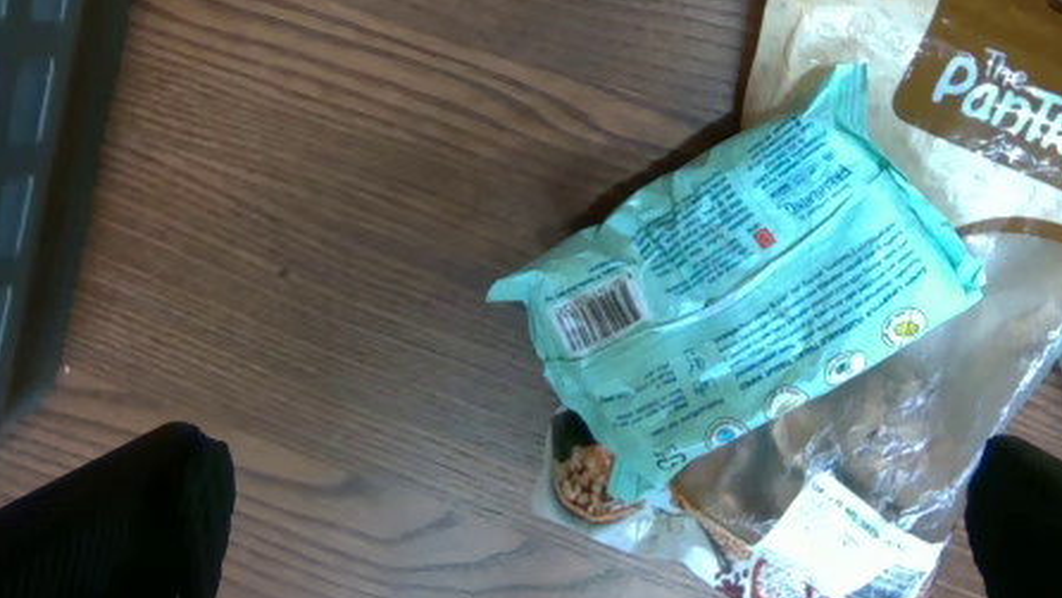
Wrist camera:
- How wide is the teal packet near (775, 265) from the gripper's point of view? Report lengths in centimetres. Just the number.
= 7.4
